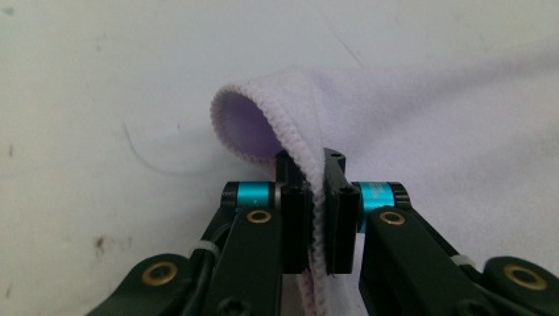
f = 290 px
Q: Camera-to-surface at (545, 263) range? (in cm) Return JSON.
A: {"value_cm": 13}
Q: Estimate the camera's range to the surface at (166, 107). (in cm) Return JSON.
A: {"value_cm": 14}
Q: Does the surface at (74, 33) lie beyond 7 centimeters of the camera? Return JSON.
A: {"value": true}
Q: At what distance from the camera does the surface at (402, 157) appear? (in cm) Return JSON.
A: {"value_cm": 14}
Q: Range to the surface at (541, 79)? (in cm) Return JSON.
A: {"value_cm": 21}
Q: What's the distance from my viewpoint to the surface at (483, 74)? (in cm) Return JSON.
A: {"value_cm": 20}
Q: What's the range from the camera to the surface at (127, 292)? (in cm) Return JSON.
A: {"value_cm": 5}
